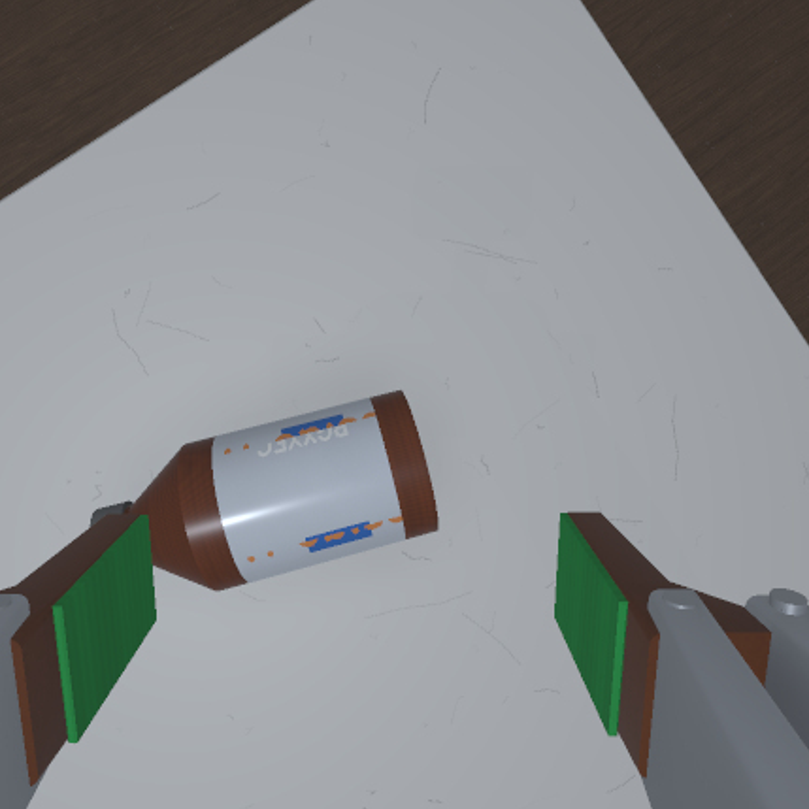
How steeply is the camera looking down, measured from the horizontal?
approx. 84°
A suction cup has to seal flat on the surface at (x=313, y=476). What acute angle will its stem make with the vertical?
approx. 15°
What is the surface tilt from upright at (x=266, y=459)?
approx. 53°
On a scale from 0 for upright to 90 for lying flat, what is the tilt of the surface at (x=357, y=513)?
approx. 70°
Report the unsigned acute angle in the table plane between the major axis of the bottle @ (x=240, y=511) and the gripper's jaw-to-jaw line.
approx. 14°
